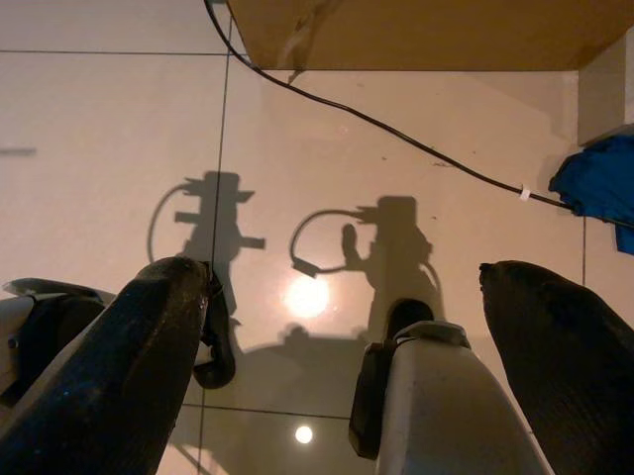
(1) How far does the camera sit from the point at (256, 339)? Tell me briefly.
Solution: Maybe 616 millimeters.
(2) What is the depth value of the point at (238, 168)? Tell me briefly.
Solution: Looks like 631 millimeters.
(3) closer one? the point at (170, 263) / the point at (43, 150)
Answer in a sentence.
Solution: The point at (170, 263) sits closer.
(4) What's the camera's distance to the point at (553, 371)? Answer in a sentence.
Solution: Its depth is about 74 millimeters.
(5) Tell me how far into the scene the point at (304, 182) sits, measured from the camera. Answer in a sentence.
Solution: Its depth is about 625 millimeters.
(6) Give the 3D distance separating the point at (304, 182) and the point at (43, 150). Tell me briefly.
Solution: 433 millimeters or so.
